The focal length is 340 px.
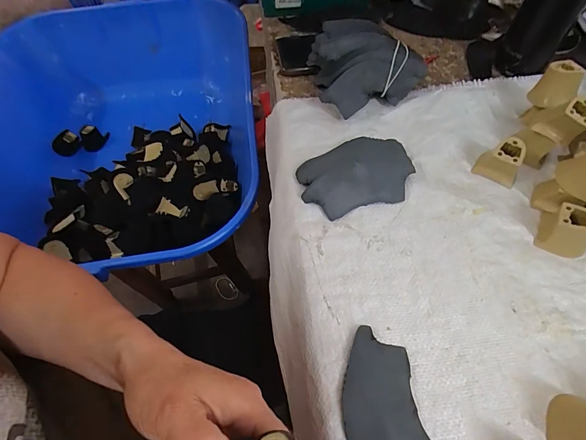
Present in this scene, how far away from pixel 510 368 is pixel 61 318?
1.163 ft

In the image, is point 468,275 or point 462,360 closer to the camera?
point 462,360

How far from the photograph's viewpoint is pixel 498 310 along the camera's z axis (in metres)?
0.312

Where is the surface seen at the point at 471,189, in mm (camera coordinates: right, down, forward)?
(196, -33, 378)

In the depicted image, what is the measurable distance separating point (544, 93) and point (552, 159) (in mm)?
77

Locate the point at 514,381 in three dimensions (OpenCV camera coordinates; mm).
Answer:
(182, 132, 282)

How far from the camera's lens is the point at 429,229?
1.158ft

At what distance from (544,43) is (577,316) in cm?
33.7

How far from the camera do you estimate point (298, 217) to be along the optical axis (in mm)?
364

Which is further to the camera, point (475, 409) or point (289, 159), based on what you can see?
point (289, 159)

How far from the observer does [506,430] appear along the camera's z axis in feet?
0.870

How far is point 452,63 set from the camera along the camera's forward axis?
0.494m

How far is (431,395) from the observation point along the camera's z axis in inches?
10.94

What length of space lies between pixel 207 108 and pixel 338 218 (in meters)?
0.579

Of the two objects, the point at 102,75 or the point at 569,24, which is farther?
the point at 102,75

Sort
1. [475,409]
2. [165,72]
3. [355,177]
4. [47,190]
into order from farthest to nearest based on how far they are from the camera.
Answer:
[165,72]
[47,190]
[355,177]
[475,409]

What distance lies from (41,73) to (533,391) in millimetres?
984

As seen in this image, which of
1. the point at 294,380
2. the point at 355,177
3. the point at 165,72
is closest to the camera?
the point at 294,380

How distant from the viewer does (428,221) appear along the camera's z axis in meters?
0.357

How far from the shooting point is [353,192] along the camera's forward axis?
1.198 ft

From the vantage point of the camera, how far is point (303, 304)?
321 millimetres

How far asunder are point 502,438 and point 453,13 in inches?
22.20

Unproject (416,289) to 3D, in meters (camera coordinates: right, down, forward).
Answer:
(0.116, 0.065, 0.321)
